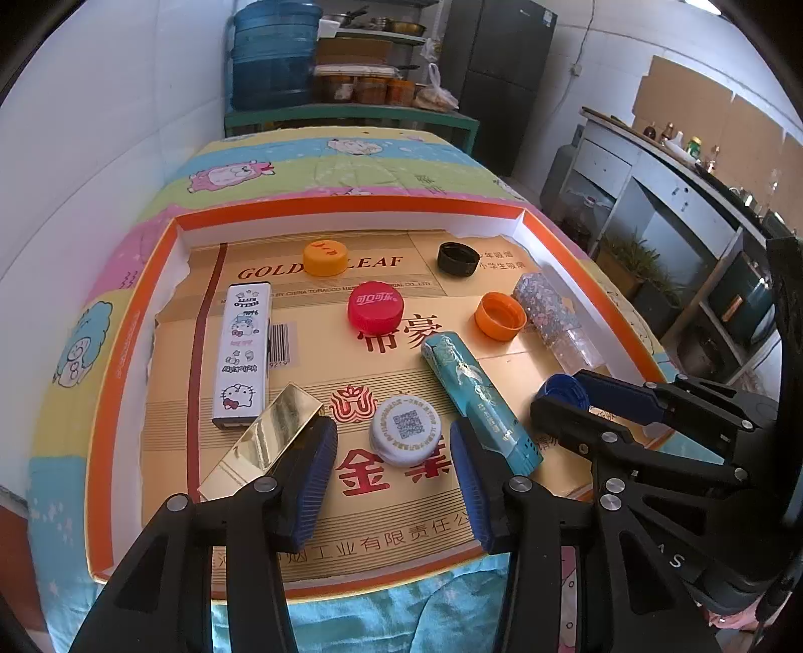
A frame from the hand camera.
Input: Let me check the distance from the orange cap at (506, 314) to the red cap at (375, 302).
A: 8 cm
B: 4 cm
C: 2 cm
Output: A
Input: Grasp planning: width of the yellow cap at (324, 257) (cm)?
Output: 3 cm.
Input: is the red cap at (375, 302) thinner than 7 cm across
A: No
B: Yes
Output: B
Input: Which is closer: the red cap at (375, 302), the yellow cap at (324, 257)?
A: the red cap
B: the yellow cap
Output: A
